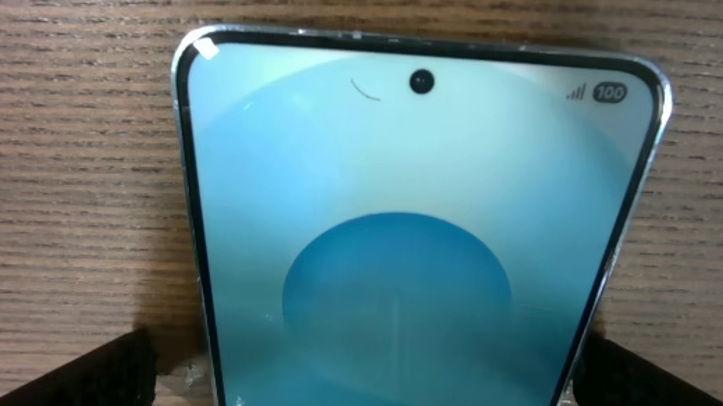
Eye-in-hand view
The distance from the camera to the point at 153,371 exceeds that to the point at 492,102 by 3.3 cm.
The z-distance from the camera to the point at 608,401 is 8.6 cm.
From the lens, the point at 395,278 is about 7.9 cm away.
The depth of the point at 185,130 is 6.9 cm.
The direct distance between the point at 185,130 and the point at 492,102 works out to 4.6 cm.
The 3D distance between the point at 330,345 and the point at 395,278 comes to 2.0 cm.
